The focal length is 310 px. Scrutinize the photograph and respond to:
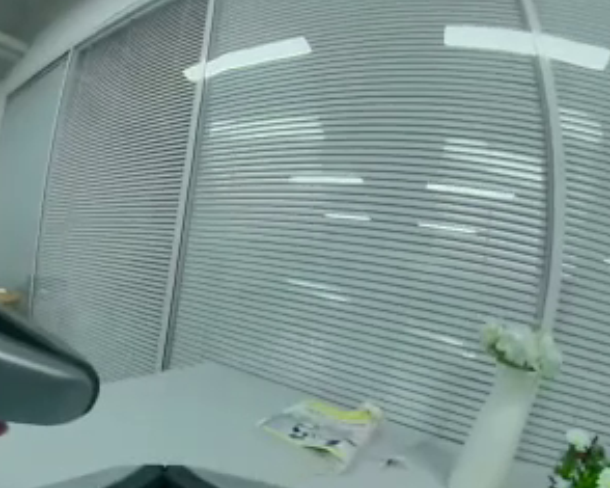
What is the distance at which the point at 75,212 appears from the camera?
131.9 cm

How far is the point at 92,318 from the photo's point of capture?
3.884 ft

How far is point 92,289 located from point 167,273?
1.563 feet

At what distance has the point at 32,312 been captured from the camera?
1337mm

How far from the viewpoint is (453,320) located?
0.844 meters

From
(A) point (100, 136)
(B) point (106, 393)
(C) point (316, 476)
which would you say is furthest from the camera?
(A) point (100, 136)

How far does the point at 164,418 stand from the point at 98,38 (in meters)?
2.138

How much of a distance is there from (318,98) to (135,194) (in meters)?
0.806

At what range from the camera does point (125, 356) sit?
1.094 metres

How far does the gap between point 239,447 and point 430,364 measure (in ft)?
1.866

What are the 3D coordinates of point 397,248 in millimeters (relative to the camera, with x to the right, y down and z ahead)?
(251, 8, 918)

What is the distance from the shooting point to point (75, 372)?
92 millimetres

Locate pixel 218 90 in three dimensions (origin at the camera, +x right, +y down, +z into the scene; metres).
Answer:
(-0.291, -0.605, 1.174)

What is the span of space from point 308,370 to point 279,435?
1.204 feet

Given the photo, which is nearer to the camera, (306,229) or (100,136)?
(306,229)

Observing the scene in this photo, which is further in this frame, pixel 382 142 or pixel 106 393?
pixel 382 142

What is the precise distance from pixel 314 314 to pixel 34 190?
73.43 inches

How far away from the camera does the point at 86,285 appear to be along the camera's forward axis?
122.6 centimetres

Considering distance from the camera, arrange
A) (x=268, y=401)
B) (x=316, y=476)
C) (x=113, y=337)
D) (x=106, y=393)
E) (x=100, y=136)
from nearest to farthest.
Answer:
(x=316, y=476) → (x=106, y=393) → (x=268, y=401) → (x=113, y=337) → (x=100, y=136)

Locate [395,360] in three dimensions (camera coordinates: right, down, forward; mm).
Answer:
(257, 300, 862)

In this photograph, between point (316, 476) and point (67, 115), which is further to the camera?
point (67, 115)

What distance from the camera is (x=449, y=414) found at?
79.4 cm

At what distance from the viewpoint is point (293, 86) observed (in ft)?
3.573
